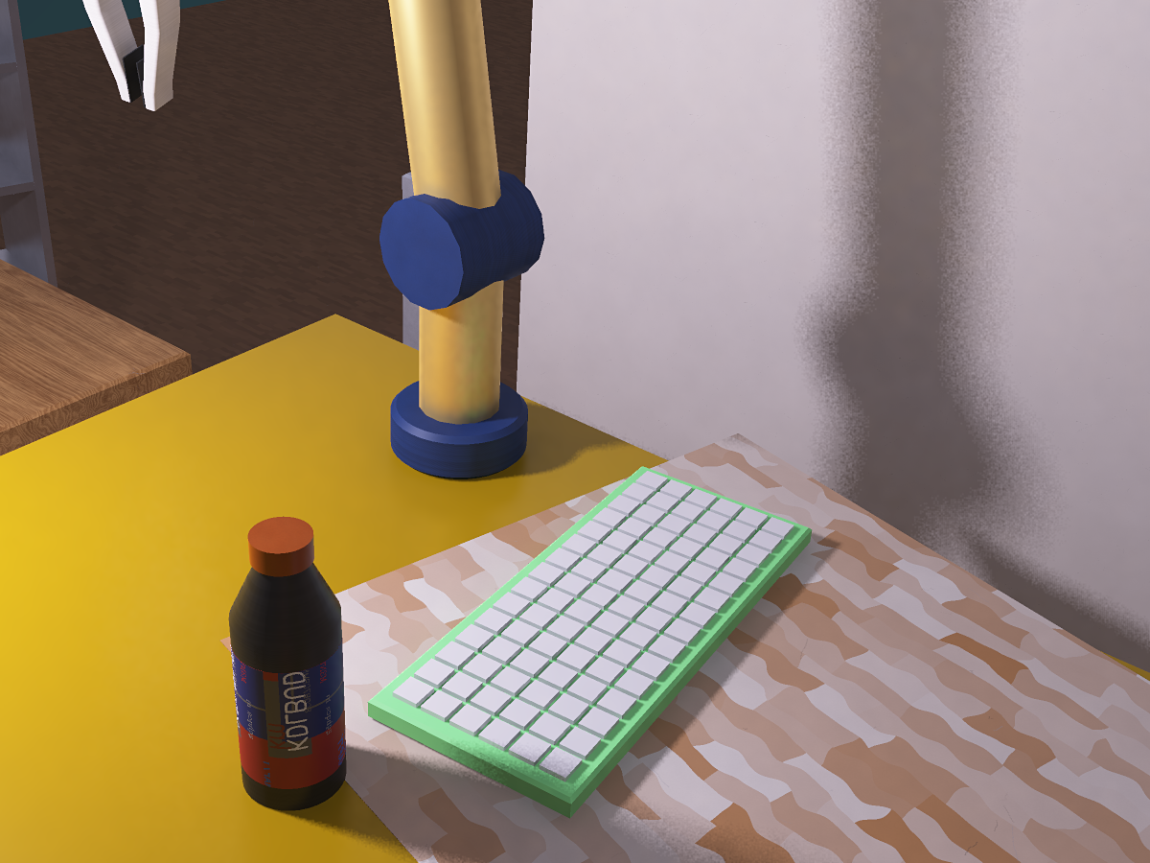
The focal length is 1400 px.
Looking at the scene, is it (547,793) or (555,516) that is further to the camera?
(555,516)

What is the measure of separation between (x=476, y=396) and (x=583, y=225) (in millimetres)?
411

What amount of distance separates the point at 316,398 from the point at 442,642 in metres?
0.32

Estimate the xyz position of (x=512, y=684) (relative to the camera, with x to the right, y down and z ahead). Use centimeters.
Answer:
(-3.4, 13.9, 76.9)

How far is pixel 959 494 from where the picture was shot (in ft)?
3.88

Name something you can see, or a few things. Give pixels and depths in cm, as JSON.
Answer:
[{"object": "bottle", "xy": [287, 671], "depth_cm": 65.7}]

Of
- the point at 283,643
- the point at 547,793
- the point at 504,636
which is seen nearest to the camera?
the point at 283,643

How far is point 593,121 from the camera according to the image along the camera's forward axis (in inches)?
50.29

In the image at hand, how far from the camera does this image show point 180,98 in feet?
15.07

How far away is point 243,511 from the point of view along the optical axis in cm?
92.8

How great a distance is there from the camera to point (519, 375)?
146.2 cm

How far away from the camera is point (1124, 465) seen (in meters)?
1.08

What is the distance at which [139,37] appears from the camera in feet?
16.96

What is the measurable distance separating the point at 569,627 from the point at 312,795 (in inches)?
7.24

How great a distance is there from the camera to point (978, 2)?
1018 mm

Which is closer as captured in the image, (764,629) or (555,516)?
(764,629)

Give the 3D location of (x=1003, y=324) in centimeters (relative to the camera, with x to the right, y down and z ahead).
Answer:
(33.7, -8.4, 110.1)

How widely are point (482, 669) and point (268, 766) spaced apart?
5.42 inches
